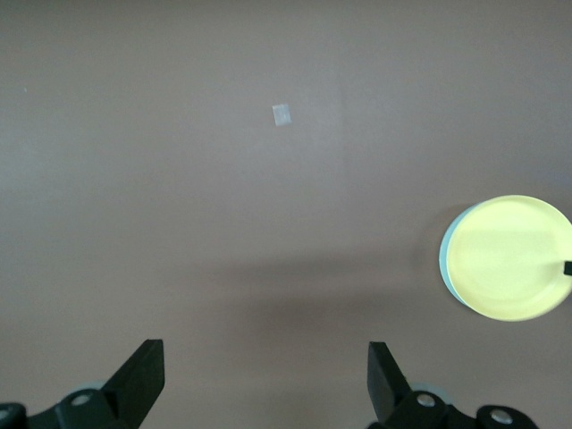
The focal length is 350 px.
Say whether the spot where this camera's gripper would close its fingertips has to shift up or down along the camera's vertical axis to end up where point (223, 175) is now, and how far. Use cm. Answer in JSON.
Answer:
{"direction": "up", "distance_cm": 13.0}

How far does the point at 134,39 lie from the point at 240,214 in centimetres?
31.3

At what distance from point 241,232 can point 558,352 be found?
1.784ft

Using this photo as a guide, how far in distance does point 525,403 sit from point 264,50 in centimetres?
70.1

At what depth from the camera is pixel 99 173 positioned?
560 mm

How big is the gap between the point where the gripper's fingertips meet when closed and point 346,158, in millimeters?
411

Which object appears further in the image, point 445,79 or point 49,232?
point 49,232

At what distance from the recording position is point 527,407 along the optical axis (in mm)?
563

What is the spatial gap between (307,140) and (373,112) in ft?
0.35

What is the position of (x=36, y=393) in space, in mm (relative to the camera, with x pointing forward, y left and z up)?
(618, 454, -315)

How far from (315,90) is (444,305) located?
395 mm

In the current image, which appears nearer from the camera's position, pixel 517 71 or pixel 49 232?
pixel 517 71

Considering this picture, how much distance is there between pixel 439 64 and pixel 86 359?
2.476 feet

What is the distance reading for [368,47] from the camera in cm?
50.8

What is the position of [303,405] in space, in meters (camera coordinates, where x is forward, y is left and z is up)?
(0.589, -0.025, -0.320)

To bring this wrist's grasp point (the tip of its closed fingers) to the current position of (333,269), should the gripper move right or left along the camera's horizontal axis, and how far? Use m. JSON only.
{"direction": "right", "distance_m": 0.082}

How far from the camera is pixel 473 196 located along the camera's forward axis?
1.734ft

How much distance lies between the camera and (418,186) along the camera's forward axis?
1.741 feet

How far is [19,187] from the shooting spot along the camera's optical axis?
572 millimetres

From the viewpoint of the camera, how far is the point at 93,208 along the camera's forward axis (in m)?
0.57

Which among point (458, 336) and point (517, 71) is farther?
point (458, 336)

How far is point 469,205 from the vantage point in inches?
20.90

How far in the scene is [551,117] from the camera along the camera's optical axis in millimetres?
506

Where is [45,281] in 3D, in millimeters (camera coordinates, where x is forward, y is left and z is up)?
(592, 420, -110)

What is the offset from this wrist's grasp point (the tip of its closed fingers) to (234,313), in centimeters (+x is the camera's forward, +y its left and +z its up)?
(41.2, 8.0, -9.6)
